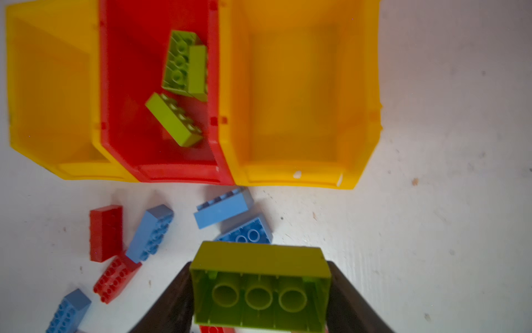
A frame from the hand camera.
[request] Placing cropped thumbnails of the lime-green lego located at (x=261, y=286) and the red lego located at (x=106, y=216) side by side in their original left-to-right order, which would be at the left end, the red lego located at (x=106, y=216) or the lime-green lego located at (x=261, y=286)?
[reply] The red lego.
[request] Considering only the red lego located at (x=106, y=216) and the lime-green lego located at (x=261, y=286), is the red lego located at (x=106, y=216) in the foreground or the background?
[reply] The background.
[request] If a scanner swept across the photo starting from its left edge, which would it reach first, the lime-green lego located at (x=261, y=286) or the red lego located at (x=106, y=216)?
[reply] The red lego.
[request] In a depth map coloured red for near and blue for far, would the red lego located at (x=106, y=216) be redder than the lime-green lego located at (x=261, y=286)?
[reply] No.
